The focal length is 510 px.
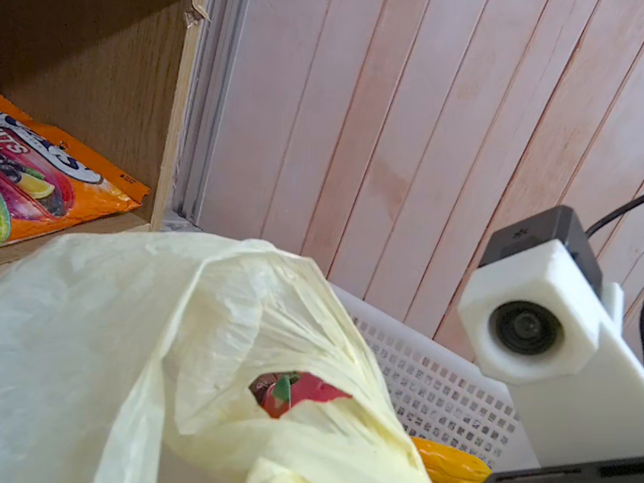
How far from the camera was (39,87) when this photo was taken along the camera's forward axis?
0.392 meters

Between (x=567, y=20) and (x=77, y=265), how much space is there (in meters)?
0.625

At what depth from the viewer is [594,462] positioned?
0.496 feet

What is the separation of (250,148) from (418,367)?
1.482ft

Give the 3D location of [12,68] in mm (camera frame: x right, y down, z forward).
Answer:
(-208, -106, 398)

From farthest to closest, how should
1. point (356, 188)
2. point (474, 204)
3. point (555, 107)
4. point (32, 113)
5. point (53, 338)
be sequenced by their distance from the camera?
point (356, 188)
point (474, 204)
point (555, 107)
point (32, 113)
point (53, 338)

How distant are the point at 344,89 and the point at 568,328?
646mm

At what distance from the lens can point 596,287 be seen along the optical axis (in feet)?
0.493

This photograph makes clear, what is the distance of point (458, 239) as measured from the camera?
699 mm

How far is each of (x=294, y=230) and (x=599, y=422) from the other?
68.6 centimetres

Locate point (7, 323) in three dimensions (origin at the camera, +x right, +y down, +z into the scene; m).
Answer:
(-0.076, 0.020, 0.134)

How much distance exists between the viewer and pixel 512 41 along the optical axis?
24.88 inches

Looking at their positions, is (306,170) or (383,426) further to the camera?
(306,170)

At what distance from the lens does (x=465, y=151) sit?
2.224ft

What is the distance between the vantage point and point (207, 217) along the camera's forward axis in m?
0.890

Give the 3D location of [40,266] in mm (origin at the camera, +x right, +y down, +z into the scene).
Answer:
(-73, 7, 146)

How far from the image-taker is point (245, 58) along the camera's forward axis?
80.4 centimetres

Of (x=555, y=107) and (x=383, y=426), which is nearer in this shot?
(x=383, y=426)

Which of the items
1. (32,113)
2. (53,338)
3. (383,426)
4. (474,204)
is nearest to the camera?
(383,426)

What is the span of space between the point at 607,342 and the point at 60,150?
0.337 metres

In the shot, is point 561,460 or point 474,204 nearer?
point 561,460

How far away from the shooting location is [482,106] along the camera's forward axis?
659 millimetres

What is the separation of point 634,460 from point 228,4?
760mm
